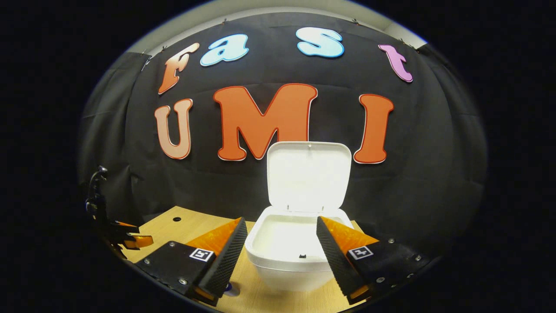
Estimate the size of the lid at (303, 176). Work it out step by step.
Physical size: about 18.1 cm
Edge pixels: (267, 176), (349, 176)
Size in pixels = 349 - 267 = 82 px
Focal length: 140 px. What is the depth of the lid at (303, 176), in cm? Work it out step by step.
Distance = focal length * physical size / size in pixels = 140 * 18.1 / 82 = 30.9 cm
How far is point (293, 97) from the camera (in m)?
0.384
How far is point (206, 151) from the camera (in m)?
0.487
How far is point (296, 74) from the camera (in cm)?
35.5
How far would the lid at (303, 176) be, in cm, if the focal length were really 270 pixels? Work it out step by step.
Distance = focal length * physical size / size in pixels = 270 * 18.1 / 82 = 59.6 cm
